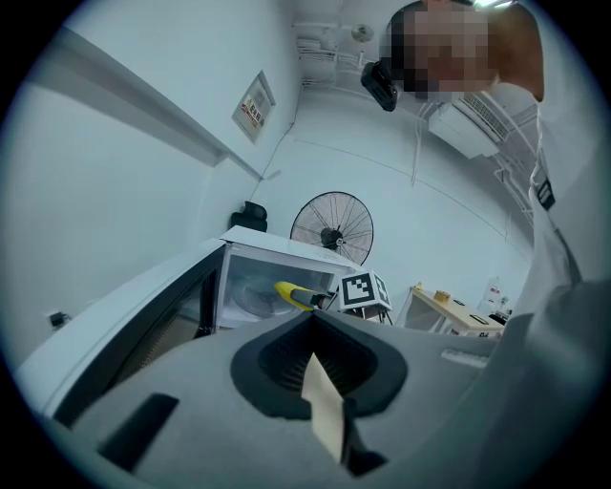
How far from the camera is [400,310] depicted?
1.72 meters

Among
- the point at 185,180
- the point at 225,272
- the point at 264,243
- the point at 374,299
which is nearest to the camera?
the point at 374,299

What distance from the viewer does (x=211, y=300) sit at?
25.1 cm

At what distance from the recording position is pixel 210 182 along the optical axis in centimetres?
99.6

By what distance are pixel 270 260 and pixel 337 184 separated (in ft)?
5.09

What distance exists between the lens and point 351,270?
409 mm

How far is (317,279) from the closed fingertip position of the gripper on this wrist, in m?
0.39

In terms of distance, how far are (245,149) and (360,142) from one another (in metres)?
1.37

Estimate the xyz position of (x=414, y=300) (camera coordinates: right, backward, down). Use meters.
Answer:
(1.440, -1.617, 0.800)

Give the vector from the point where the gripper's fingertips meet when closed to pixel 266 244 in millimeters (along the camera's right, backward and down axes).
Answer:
(-116, -255, -45)

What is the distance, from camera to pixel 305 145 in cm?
161.9

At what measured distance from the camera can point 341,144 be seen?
1.58 m

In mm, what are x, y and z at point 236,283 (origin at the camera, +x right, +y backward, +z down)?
(-271, -497, 157)

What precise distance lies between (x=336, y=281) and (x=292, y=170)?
1.61m

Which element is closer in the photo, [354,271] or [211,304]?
[211,304]

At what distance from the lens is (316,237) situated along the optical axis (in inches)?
46.49

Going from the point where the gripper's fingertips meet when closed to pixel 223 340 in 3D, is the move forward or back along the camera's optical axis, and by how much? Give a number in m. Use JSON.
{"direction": "back", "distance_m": 0.045}

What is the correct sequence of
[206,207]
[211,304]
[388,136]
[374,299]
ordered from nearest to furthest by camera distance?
[374,299]
[211,304]
[206,207]
[388,136]

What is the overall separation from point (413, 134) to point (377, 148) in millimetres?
679

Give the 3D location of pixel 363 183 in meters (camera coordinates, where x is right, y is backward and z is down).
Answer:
(0.658, -1.607, -0.697)

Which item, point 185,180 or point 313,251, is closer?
point 313,251

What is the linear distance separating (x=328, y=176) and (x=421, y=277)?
182.1 cm

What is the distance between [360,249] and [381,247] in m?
0.60

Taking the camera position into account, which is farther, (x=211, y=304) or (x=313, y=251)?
(x=313, y=251)

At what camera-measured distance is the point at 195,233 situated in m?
1.02

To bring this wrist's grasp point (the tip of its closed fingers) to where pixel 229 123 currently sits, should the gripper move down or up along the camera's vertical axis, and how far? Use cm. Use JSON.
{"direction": "up", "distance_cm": 89.9}

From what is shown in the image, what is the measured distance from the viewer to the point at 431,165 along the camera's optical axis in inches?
58.93
